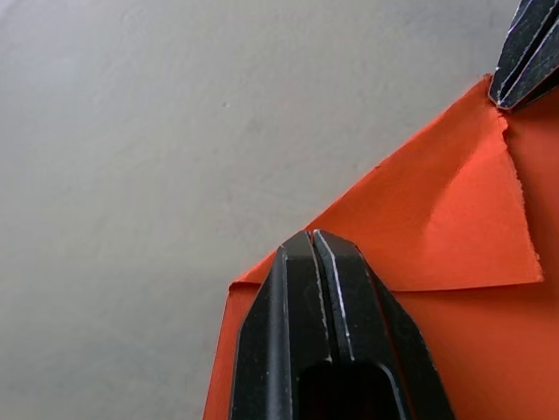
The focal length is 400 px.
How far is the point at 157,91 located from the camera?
14.6 cm

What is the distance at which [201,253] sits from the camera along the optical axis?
11.0 centimetres

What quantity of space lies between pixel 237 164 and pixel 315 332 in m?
0.074

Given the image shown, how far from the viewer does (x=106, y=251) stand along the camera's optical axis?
115 mm

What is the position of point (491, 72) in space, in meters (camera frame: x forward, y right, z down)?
(0.127, 0.067, -0.044)

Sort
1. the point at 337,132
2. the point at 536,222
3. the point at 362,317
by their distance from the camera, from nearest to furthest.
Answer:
the point at 362,317, the point at 536,222, the point at 337,132

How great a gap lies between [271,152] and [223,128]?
0.065 ft

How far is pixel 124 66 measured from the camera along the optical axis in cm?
15.6

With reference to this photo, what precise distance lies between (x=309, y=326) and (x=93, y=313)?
71 mm

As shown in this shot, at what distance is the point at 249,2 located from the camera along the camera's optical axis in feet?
0.538

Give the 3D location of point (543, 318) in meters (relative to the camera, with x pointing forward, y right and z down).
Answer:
(0.084, 0.057, 0.023)

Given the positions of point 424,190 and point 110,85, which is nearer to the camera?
point 424,190

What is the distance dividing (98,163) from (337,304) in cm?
10.1

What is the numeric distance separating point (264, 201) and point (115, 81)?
0.269 feet

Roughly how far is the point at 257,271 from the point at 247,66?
0.080 meters

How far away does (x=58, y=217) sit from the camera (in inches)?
4.86

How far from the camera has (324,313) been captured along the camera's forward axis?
0.064 metres

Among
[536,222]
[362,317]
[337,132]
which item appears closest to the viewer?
[362,317]

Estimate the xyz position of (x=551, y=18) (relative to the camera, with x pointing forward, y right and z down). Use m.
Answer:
(0.108, 0.074, -0.052)

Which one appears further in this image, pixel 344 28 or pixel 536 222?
pixel 344 28

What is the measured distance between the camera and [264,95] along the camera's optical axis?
138 mm

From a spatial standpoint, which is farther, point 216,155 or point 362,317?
point 216,155

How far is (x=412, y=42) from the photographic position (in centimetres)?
13.9
